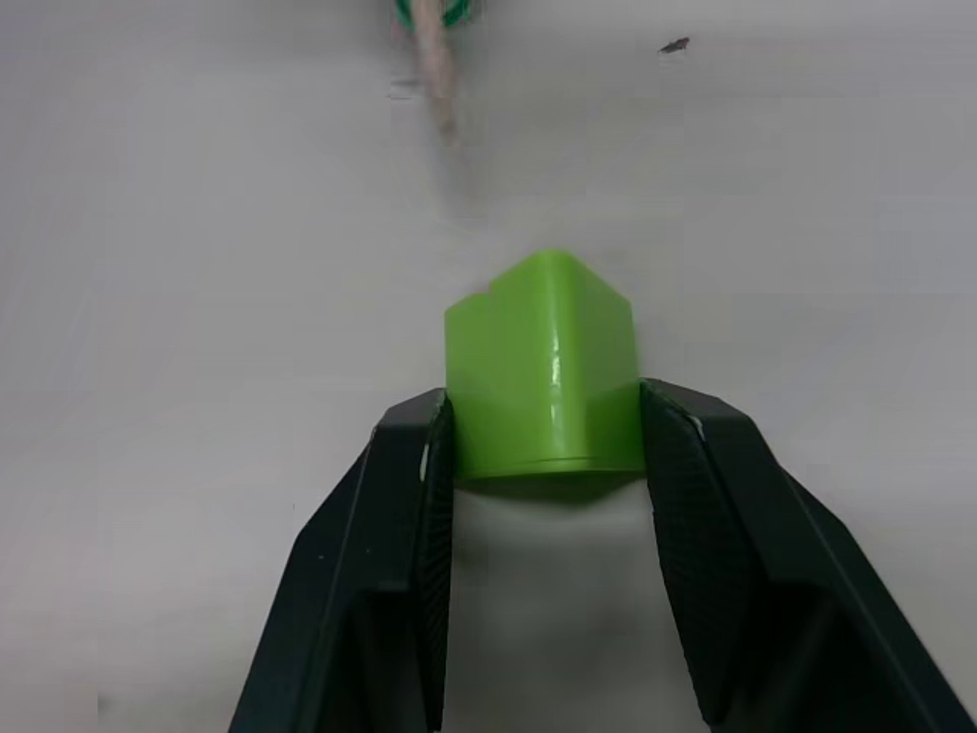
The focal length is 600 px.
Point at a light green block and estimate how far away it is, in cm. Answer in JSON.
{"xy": [542, 368], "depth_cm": 8.2}
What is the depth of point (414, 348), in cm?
10.5
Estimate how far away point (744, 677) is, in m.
0.064
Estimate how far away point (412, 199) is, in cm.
11.4
